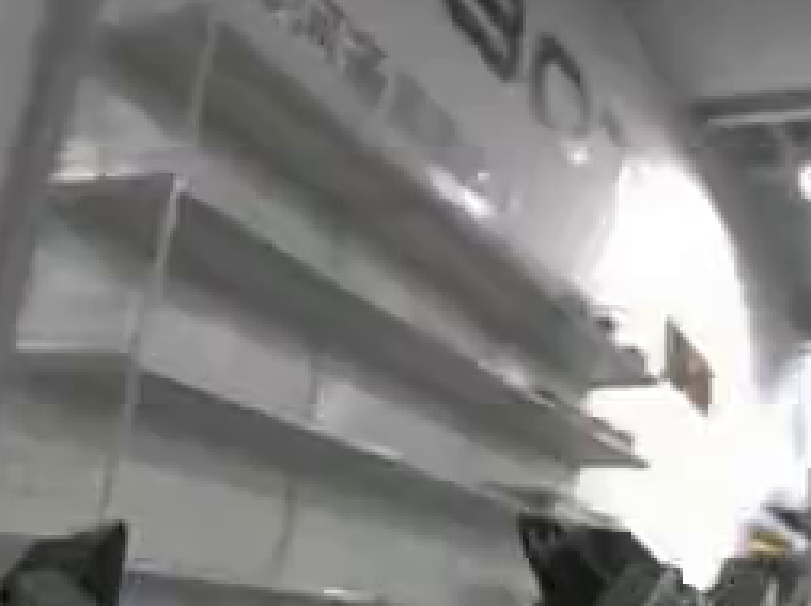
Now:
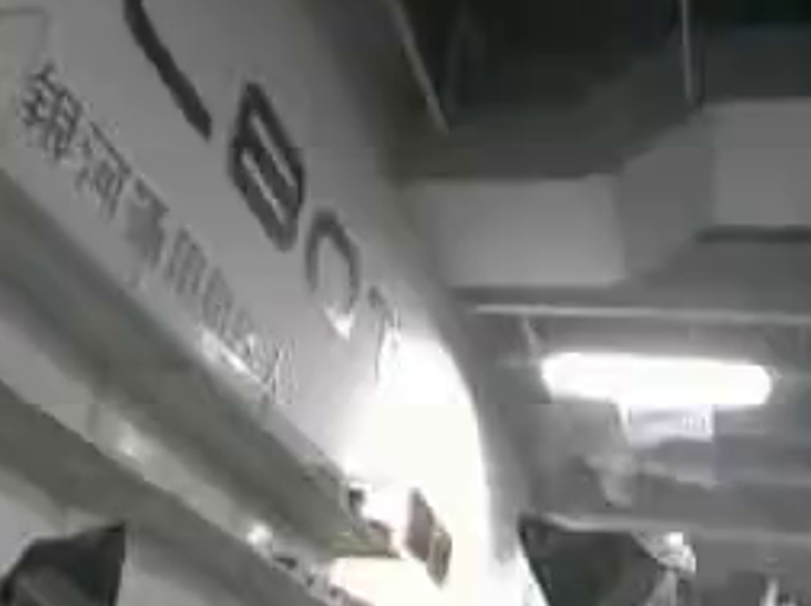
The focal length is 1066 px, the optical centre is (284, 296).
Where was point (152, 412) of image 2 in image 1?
[394, 253]
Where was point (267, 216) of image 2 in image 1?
[487, 47]
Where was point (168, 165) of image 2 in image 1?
[376, 9]
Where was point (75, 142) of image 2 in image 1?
out of view
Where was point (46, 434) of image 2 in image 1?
[295, 279]
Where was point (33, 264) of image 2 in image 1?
[263, 116]
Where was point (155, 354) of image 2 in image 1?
[390, 196]
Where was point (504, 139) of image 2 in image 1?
out of view
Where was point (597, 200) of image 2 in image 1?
out of view
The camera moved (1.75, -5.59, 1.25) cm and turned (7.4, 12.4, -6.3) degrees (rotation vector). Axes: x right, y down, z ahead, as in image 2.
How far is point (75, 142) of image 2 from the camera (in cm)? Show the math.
In image 1: out of view, so can't triangulate
Estimated depth ≈ 274.3 cm
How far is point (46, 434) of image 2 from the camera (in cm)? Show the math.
In image 1: (295, 279)
Lens distortion: small
With the camera's turn undone = (295, 279) rotated by (-7.4, -12.4, 6.3) degrees = (55, 407)
Shift in y = 407 - 434 = -27 px
Pixels from centre = 407 - 296 = 111 px
Depth = (focal length · move down - pixels from centre · move ahead) / shift = (1066 · (-5.59) - 111 · 1.25) / (-27) = (-5958.94 - 138.75) / (-27) = -6097.69 / (-27) = 225.8 cm
